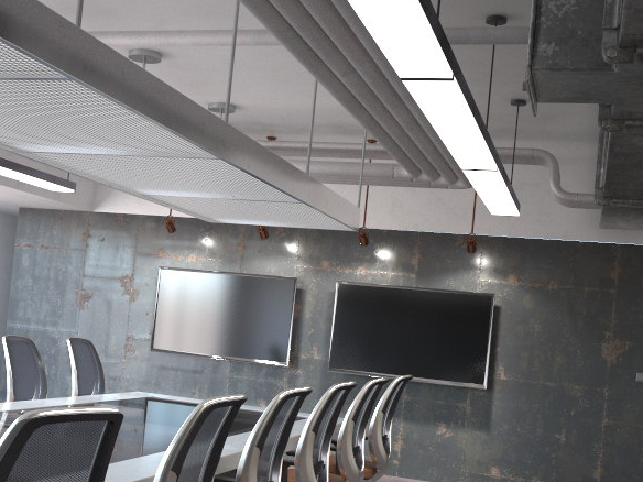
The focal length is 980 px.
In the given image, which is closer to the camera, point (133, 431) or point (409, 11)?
point (409, 11)

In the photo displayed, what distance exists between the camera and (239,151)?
545 cm

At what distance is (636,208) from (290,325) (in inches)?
147

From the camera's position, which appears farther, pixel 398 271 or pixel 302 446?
pixel 398 271

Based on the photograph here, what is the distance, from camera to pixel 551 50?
177 inches

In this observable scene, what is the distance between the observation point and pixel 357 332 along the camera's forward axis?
33.4 feet

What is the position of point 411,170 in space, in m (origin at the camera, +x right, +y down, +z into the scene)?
(0.72, -0.58, 8.12)

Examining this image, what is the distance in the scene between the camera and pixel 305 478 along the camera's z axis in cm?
521

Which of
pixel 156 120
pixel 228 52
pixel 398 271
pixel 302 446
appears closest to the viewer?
pixel 156 120

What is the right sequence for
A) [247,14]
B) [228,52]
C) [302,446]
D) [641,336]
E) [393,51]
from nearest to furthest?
1. [393,51]
2. [302,446]
3. [247,14]
4. [228,52]
5. [641,336]

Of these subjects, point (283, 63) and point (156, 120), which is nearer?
point (156, 120)

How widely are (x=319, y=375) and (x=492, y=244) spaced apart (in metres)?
2.24

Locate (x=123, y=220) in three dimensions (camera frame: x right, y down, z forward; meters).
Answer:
(-2.27, -0.24, 11.13)

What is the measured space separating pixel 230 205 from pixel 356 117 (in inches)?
62.0

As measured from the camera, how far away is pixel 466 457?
9871 millimetres

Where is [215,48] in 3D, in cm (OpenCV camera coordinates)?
(-76, -137, 700)

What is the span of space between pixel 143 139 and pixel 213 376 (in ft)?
19.8

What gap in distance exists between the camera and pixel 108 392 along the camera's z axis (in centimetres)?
1094

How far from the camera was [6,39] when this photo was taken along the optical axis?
322 centimetres

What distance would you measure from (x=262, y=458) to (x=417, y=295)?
5625 millimetres

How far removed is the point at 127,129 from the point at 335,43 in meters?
1.08

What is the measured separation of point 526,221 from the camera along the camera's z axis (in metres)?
9.99

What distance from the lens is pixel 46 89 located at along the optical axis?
4.00 meters
